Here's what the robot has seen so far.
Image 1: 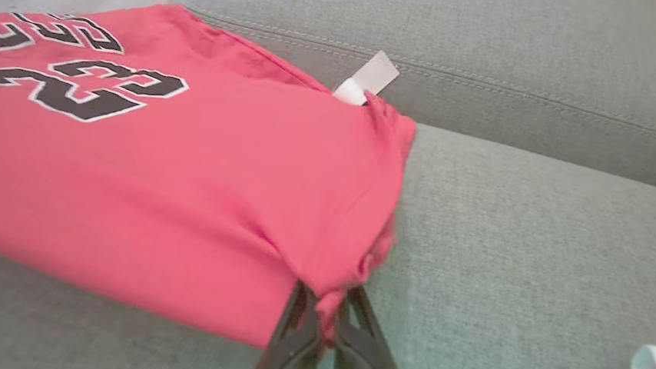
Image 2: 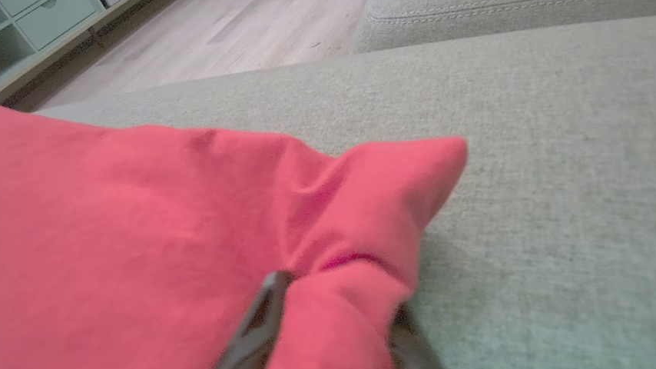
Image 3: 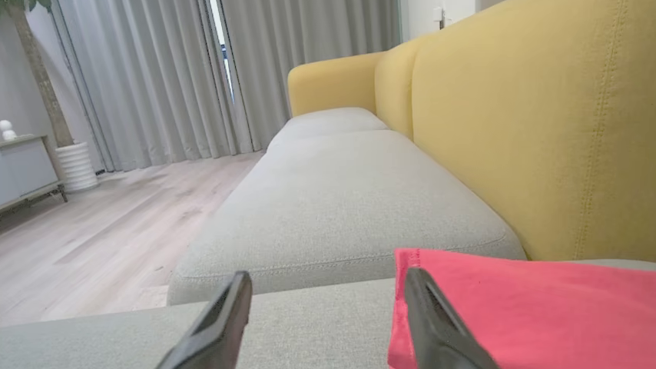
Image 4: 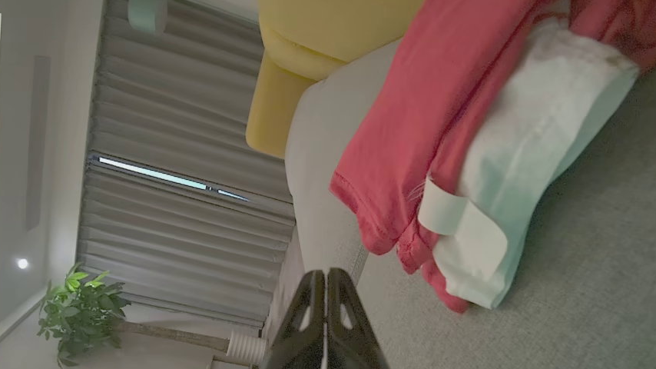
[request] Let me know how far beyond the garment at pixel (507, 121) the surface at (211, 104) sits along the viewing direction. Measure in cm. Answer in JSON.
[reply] {"result_cm": 340.0}
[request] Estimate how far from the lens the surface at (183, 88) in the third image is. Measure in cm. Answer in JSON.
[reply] {"result_cm": 356.2}
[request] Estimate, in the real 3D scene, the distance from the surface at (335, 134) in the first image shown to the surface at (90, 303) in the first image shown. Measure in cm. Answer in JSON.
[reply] {"result_cm": 11.7}
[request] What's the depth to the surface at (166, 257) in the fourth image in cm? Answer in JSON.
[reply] {"result_cm": 377.0}
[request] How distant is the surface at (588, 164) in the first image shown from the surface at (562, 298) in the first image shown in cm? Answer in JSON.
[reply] {"result_cm": 22.8}
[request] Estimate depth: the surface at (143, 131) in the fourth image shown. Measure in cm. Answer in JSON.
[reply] {"result_cm": 353.6}
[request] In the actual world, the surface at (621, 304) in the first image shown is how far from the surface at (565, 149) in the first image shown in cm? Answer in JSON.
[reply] {"result_cm": 20.8}
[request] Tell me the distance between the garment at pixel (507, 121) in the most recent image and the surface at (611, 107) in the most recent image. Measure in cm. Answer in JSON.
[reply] {"result_cm": 3.8}
